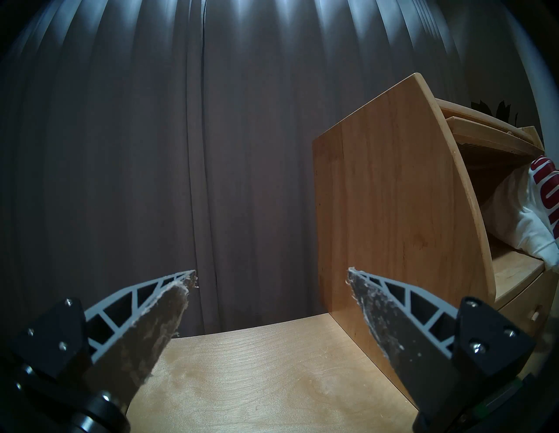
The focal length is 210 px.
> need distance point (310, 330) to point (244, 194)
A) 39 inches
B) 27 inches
B) 27 inches
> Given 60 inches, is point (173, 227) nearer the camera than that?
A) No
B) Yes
B) Yes
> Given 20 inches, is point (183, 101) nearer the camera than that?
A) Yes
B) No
B) No
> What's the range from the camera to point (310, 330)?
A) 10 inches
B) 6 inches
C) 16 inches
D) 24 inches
C) 16 inches
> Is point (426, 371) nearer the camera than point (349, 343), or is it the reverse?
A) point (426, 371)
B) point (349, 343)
A) point (426, 371)
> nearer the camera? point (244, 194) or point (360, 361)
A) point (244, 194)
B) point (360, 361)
B) point (360, 361)
